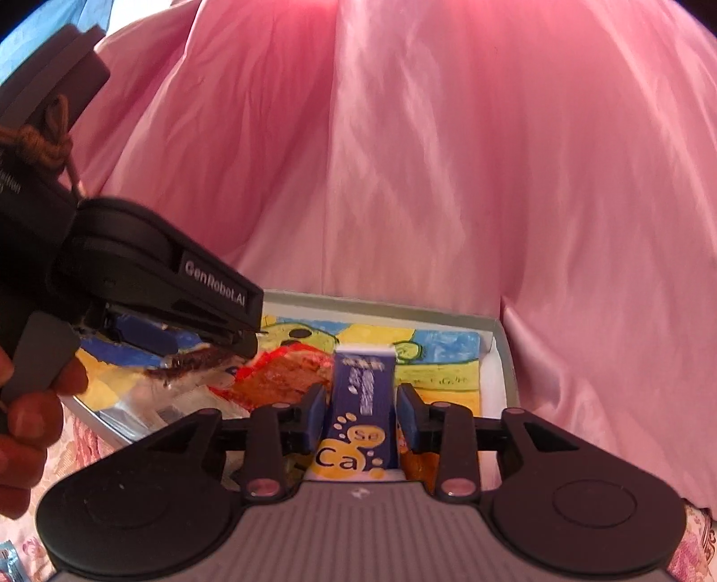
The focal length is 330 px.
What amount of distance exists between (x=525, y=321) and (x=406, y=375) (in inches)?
5.03

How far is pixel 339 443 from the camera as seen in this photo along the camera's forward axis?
10.6 cm

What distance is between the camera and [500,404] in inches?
7.63

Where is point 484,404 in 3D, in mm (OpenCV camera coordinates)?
(86, 67, 217)

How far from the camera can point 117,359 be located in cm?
24.2

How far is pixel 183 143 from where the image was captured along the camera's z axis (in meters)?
0.318

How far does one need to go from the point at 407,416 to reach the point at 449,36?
1.089ft

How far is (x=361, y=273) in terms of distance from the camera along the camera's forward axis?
1.105ft

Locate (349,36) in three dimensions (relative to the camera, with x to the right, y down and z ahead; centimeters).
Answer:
(-1.3, -28.3, 25.5)

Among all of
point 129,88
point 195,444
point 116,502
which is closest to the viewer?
point 116,502

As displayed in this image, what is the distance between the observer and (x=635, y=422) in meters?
0.184

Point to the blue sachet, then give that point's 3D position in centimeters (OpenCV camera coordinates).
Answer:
[363, 403], at (0.1, 3.4, 11.8)

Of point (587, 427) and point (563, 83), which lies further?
point (563, 83)

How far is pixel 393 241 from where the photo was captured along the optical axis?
313 mm

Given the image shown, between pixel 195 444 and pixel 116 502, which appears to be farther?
pixel 195 444

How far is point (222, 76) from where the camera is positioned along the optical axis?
0.306 meters

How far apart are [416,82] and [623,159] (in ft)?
0.795

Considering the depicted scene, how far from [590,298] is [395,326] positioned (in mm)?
205
